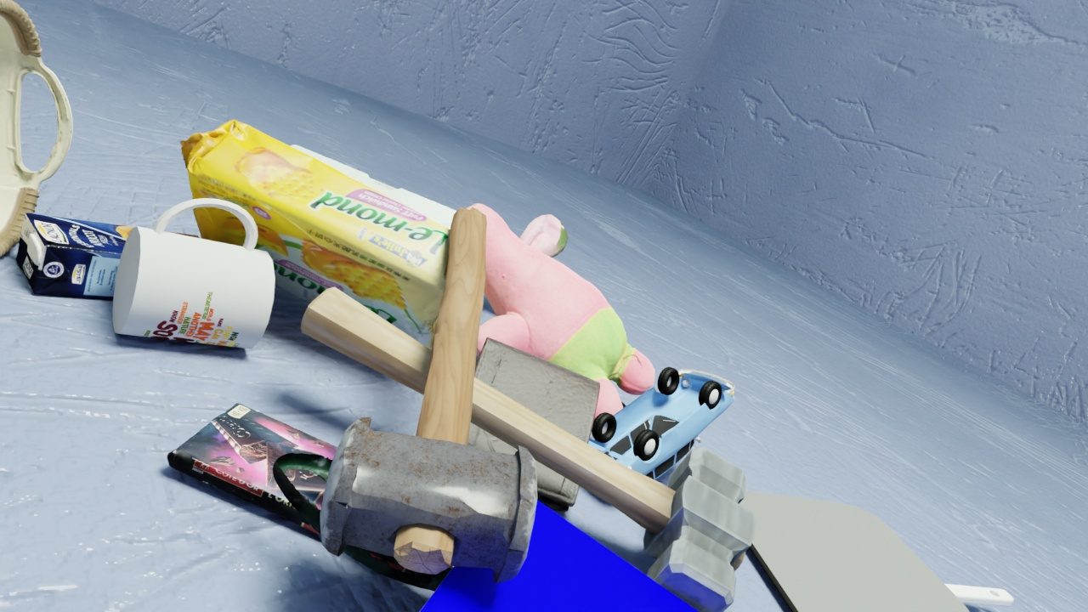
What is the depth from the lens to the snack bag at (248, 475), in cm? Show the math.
Edges: (167, 461), (318, 531)
True size across the view ~ 9.6 cm
Size in pixels = sqrt((318 - 167)**2 + (531 - 461)**2) = 166 px
Focal length ~ 780 px
Depth = focal length * true size / size in pixels = 780 * 9.6 / 166 = 45.1 cm
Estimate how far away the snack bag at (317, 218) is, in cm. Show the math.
Edges: (183, 159), (445, 269)
True size across the view ~ 23.5 cm
Size in pixels = sqrt((445 - 183)**2 + (269 - 159)**2) = 284 px
Depth = focal length * true size / size in pixels = 780 * 23.5 / 284 = 64.5 cm
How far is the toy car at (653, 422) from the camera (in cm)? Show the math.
Edges: (701, 371), (620, 462)
True size across the view ~ 9.9 cm
Size in pixels = sqrt((701 - 620)**2 + (462 - 371)**2) = 122 px
Depth = focal length * true size / size in pixels = 780 * 9.9 / 122 = 63.3 cm
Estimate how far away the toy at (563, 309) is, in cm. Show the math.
Edges: (473, 204), (611, 414)
True size across the view ~ 22.6 cm
Size in pixels = sqrt((611 - 473)**2 + (414 - 204)**2) = 251 px
Depth = focal length * true size / size in pixels = 780 * 22.6 / 251 = 70.2 cm
